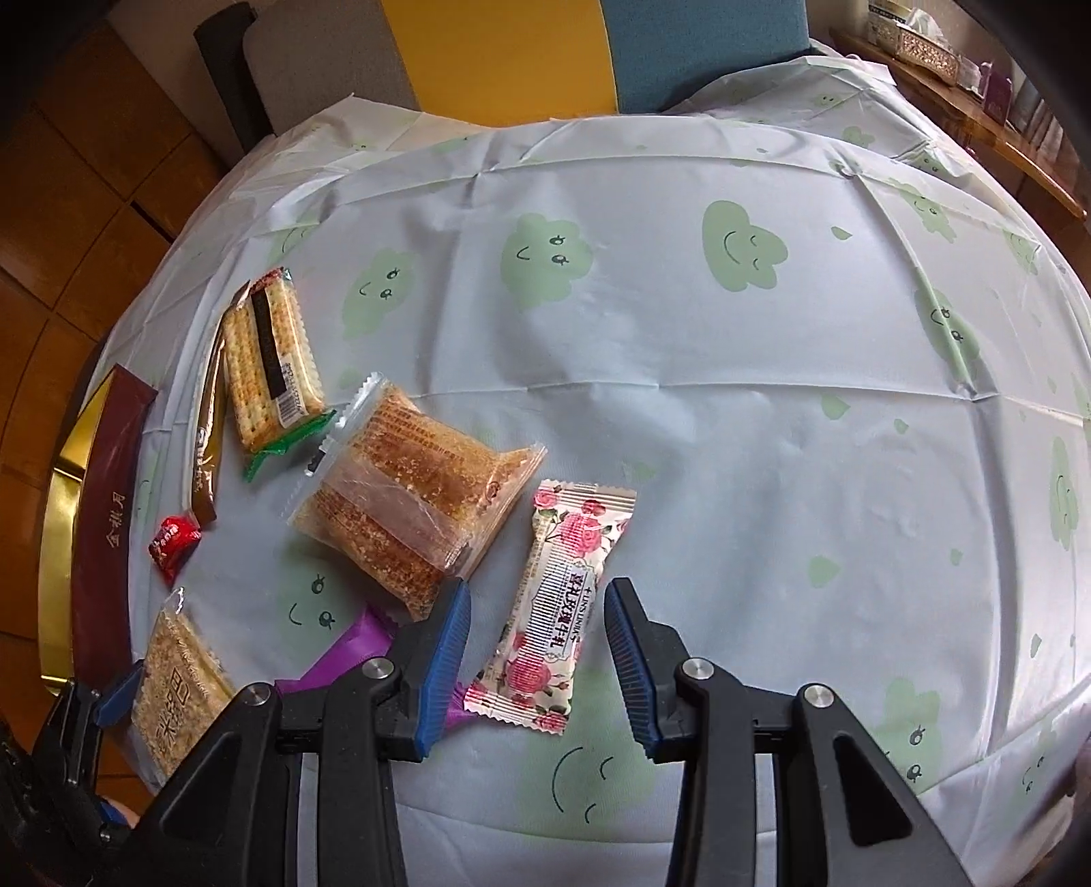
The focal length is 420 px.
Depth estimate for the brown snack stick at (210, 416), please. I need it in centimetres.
It's roughly 18.6 centimetres from the lens.
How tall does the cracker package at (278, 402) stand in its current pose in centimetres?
Its top is 3.4 centimetres up.
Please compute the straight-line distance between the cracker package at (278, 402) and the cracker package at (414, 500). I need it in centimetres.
~9.7 centimetres
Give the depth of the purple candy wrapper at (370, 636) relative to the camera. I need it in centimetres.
The depth is 11.9 centimetres.
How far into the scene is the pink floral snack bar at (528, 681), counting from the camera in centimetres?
About 11.7 centimetres from the camera.
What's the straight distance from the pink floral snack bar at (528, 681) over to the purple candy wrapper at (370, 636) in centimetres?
5.1 centimetres or so.
